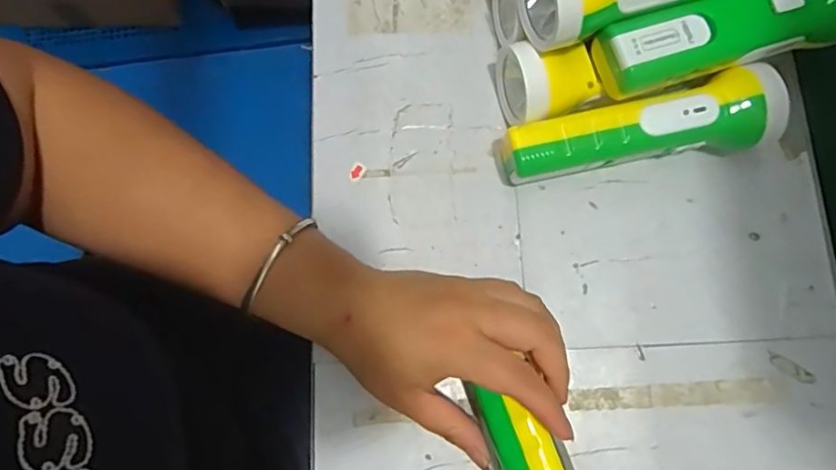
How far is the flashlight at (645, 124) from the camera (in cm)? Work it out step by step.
Edges: (504, 172), (789, 94)
Real span ≈ 18.4 cm
Span in pixels = √((789 - 504)² + (172 - 94)²) = 295 px
Focal length ≈ 570 px
Depth = focal length · real span / span in pixels = 570 · 18.4 / 295 = 35.6 cm
